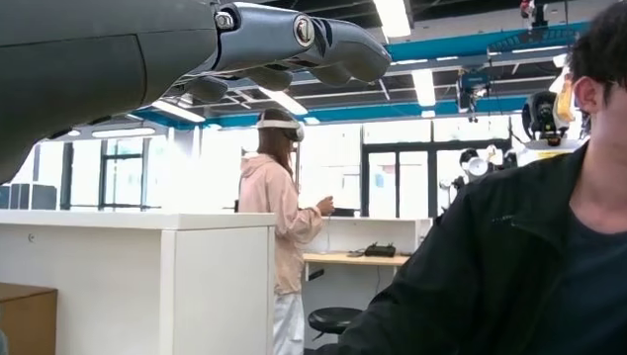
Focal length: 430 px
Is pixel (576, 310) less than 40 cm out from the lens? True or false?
False

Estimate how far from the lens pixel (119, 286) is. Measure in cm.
It's 65.4 cm away.

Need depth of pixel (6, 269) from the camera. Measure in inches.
Around 29.0 in.

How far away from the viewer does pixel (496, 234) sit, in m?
Estimated at 0.726 m.

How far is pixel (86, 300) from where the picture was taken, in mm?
Approximately 674 mm.

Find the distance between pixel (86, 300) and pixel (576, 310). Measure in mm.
That's roughly 780 mm.

